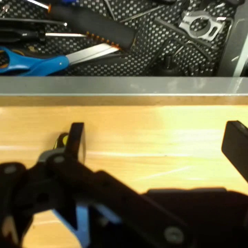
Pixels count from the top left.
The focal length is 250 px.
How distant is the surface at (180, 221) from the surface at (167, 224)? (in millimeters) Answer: Looks like 5 mm.
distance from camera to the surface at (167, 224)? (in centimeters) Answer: I'd estimate 6.9 cm.
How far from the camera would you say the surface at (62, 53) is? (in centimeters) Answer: 37.6 cm, roughly.
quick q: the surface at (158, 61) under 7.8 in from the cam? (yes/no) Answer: no
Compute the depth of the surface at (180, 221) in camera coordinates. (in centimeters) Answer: Somewhere near 7.2 cm.
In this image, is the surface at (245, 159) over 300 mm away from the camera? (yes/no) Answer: no
